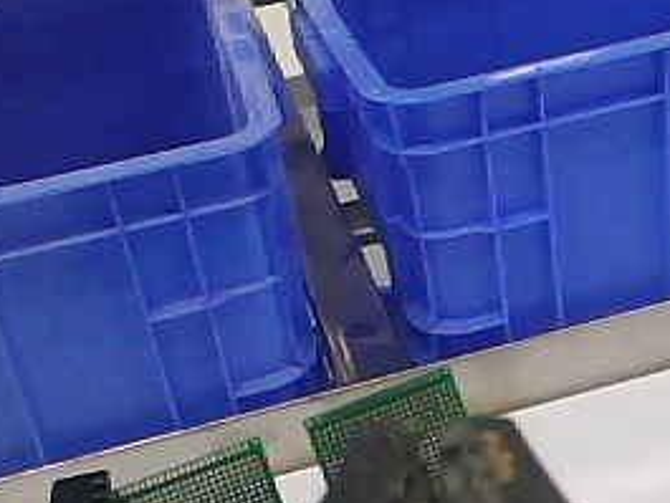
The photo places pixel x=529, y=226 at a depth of 61.1 cm.
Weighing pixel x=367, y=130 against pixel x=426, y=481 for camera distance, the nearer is pixel x=426, y=481.
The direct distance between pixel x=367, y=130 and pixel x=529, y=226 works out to 9.3 cm.
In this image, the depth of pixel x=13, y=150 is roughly 86.4 cm.
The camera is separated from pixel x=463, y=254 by 61.3 cm.
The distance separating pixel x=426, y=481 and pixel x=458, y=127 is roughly 46.6 cm.
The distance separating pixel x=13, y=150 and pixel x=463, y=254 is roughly 38.4 cm.
